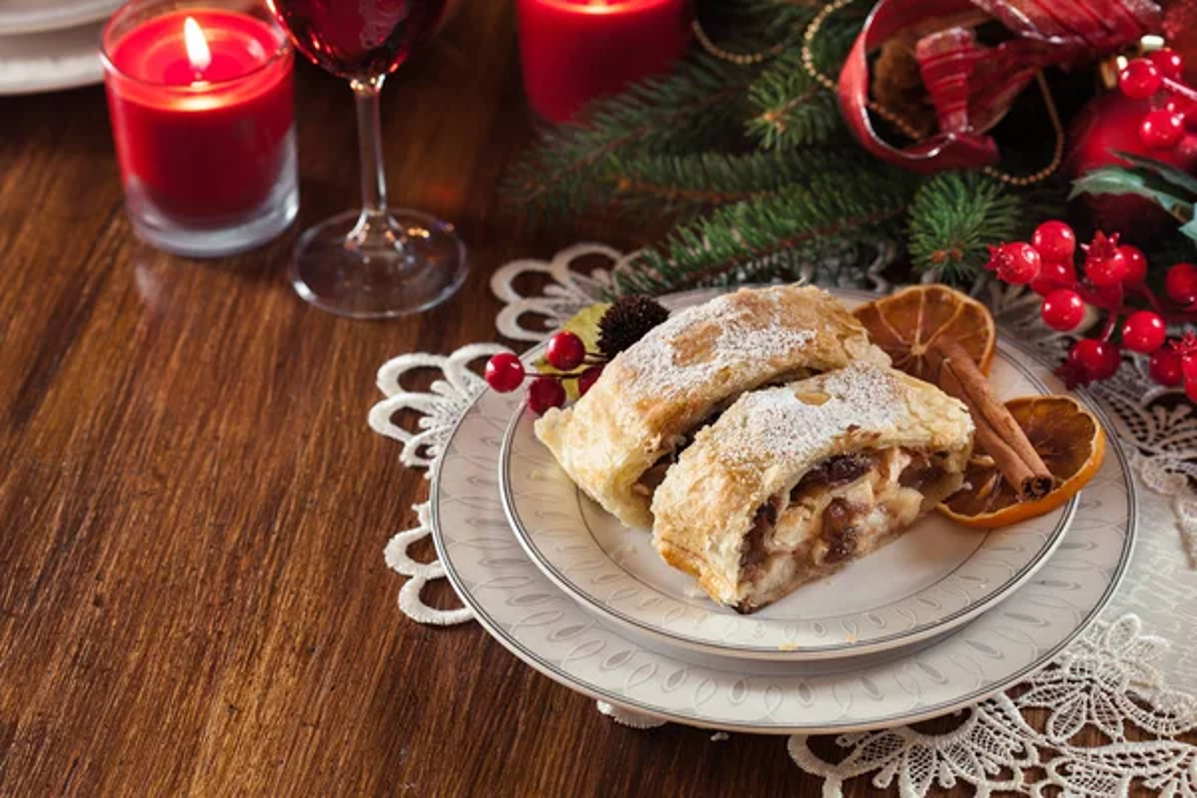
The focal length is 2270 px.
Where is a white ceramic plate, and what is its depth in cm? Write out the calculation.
Pixel: (761, 681)
Opposite edges: (455, 585), (1078, 633)
Apparent size = sqrt((1078 - 455)^2 + (633 - 585)^2) = 625 px
Physical size ≈ 22.3 cm
Distance from the camera = focal length * physical size / apparent size = 2270 * 22.3 / 625 = 81.0 cm
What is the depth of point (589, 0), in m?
1.047
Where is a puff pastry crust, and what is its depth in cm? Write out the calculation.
Pixel: (693, 386)
Opposite edges: (561, 465), (836, 302)
Apparent size = sqrt((836 - 561)^2 + (465 - 302)^2) = 320 px
Physical size ≈ 12.0 cm
Distance from the camera = focal length * physical size / apparent size = 2270 * 12.0 / 320 = 85.1 cm
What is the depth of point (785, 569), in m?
0.823
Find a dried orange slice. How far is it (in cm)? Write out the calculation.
Pixel: (1056, 451)
Opposite edges: (956, 521), (1094, 417)
Apparent size = sqrt((1094 - 956)^2 + (521 - 417)^2) = 173 px
Physical size ≈ 6.5 cm
Distance from the camera = focal length * physical size / apparent size = 2270 * 6.5 / 173 = 85.3 cm
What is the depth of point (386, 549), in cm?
88.4
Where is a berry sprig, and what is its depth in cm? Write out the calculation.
Pixel: (1106, 298)
Opposite edges: (1002, 244), (1196, 360)
Apparent size = sqrt((1196 - 1002)^2 + (360 - 244)^2) = 226 px
Physical size ≈ 9.0 cm
Distance from the camera = focal length * physical size / apparent size = 2270 * 9.0 / 226 = 90.4 cm
